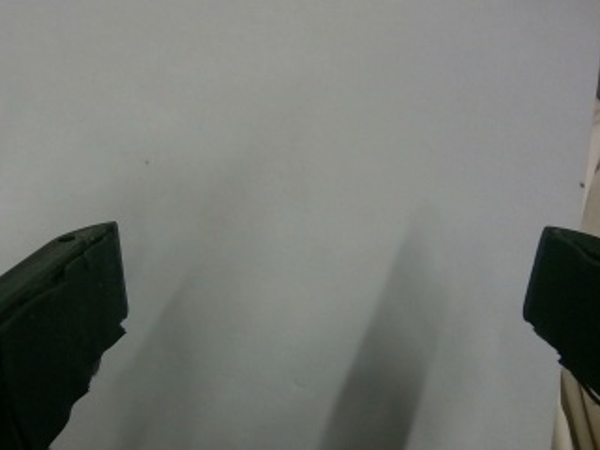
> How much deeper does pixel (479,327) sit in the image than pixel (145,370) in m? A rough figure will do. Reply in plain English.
by 0.03 meters
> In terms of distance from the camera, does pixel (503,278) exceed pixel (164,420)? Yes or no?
Yes.
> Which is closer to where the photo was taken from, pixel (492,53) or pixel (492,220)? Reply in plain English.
It looks like pixel (492,220) is nearer.
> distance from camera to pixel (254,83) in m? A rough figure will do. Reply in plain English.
I'd say 0.16 meters.
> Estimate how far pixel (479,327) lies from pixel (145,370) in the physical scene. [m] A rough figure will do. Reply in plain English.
~0.10 meters
